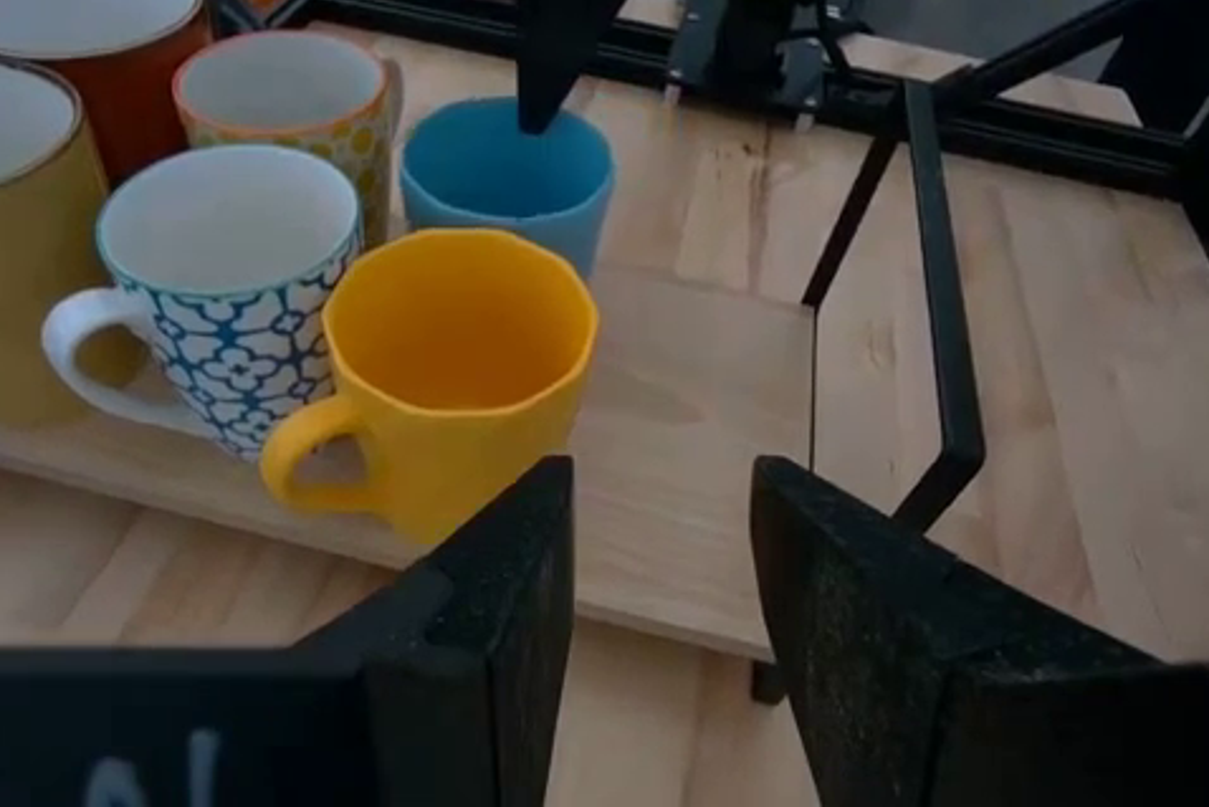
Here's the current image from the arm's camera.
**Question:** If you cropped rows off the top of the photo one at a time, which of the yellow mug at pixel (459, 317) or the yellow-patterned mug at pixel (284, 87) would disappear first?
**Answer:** the yellow-patterned mug

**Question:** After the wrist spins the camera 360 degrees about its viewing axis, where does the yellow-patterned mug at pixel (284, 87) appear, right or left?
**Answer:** left

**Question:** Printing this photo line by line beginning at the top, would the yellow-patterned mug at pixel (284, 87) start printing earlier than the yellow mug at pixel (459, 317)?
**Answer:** yes

